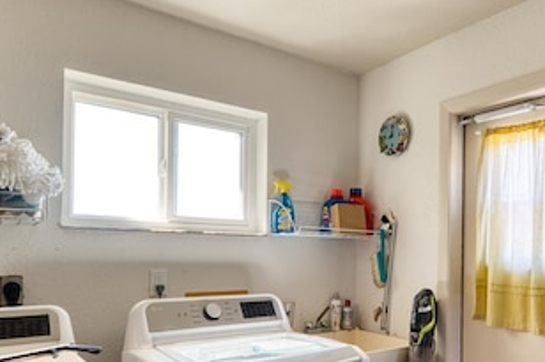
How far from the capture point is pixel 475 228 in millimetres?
2128

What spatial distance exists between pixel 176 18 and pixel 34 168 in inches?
40.7

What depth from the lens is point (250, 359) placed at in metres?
1.43

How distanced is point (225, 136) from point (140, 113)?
1.39 ft

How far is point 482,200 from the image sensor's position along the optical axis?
2081 millimetres

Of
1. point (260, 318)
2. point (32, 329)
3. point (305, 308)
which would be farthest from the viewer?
point (305, 308)

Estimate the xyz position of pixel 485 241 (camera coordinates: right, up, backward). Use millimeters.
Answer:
(1025, -288, -2029)

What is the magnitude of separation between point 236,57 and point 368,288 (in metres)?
1.42

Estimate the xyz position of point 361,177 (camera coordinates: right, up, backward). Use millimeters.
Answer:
(555, 8, -2735)

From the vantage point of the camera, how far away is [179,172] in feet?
7.79

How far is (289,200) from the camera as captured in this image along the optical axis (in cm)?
239

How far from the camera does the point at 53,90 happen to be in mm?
2060

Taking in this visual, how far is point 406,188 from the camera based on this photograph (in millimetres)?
2412

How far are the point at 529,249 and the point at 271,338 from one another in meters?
1.19

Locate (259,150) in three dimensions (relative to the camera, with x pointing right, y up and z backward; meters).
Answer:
(-0.04, 0.14, -2.52)

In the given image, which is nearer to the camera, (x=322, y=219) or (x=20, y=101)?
(x=20, y=101)

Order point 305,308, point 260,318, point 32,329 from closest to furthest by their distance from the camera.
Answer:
point 32,329 < point 260,318 < point 305,308

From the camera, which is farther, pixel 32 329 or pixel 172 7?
pixel 172 7

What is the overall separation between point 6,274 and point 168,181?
2.48 feet

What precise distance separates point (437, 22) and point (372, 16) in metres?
0.31

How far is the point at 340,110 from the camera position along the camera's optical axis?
2.76 metres

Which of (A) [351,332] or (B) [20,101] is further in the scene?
(A) [351,332]

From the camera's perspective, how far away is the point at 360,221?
2484mm
